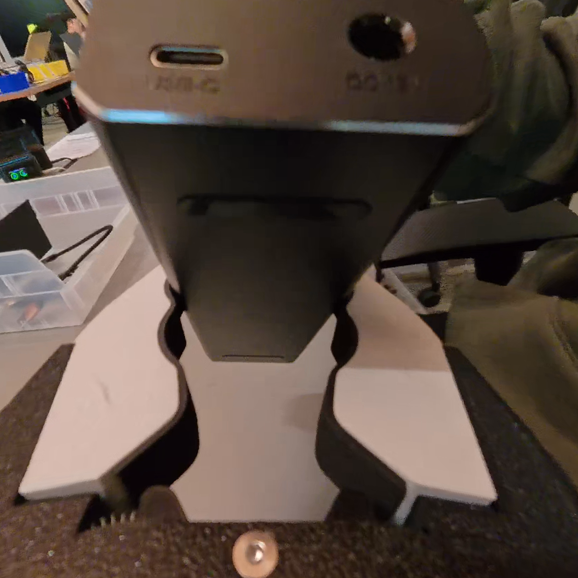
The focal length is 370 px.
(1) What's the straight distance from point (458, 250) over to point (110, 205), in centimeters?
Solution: That's roughly 45.0 centimeters.
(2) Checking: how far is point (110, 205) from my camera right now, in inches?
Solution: I'd say 19.8 inches.
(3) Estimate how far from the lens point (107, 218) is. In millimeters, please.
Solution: Its depth is about 512 millimeters.
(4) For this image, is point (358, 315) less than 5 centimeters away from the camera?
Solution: Nope
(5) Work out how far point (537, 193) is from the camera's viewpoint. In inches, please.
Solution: Roughly 12.9 inches from the viewpoint.
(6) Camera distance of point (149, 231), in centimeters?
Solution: Maybe 7.2 centimeters.
